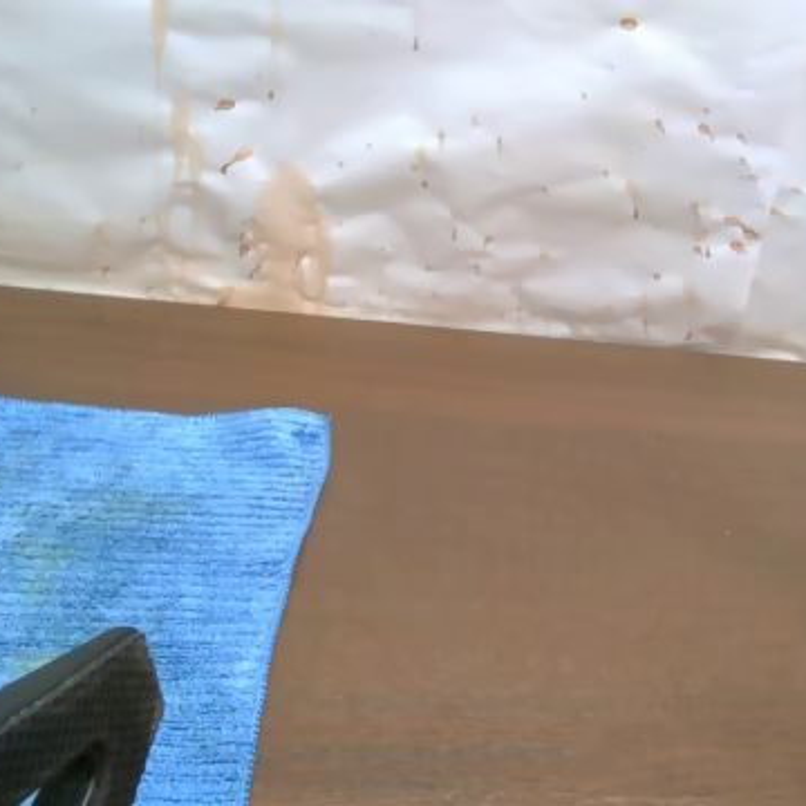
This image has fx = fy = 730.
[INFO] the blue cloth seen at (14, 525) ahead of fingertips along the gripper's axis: 20 cm
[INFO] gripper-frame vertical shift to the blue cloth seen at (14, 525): 13 cm down
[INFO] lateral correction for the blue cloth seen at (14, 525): Left
